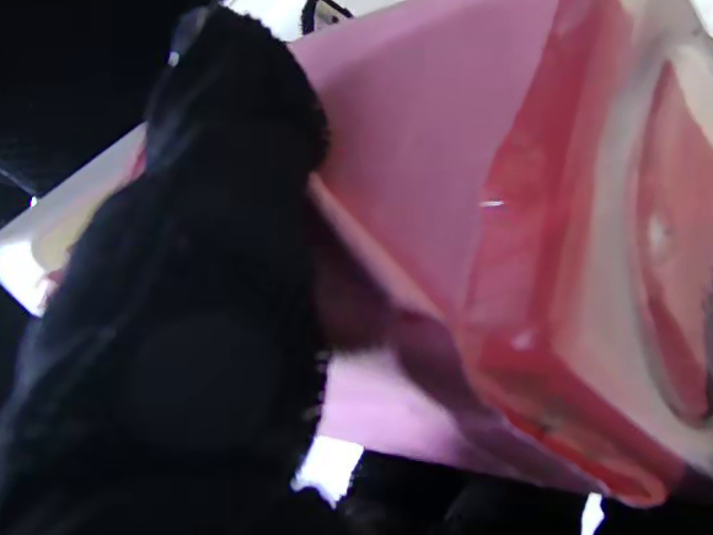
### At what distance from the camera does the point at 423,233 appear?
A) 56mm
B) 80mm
B

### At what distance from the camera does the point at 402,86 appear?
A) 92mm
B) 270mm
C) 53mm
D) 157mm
A

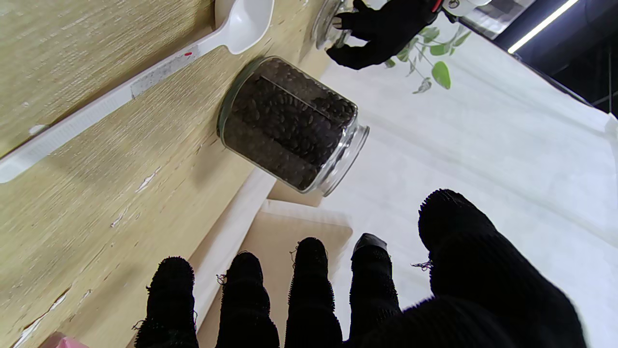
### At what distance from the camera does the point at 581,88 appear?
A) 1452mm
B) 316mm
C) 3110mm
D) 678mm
C

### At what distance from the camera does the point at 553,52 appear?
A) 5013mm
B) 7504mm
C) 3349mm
C

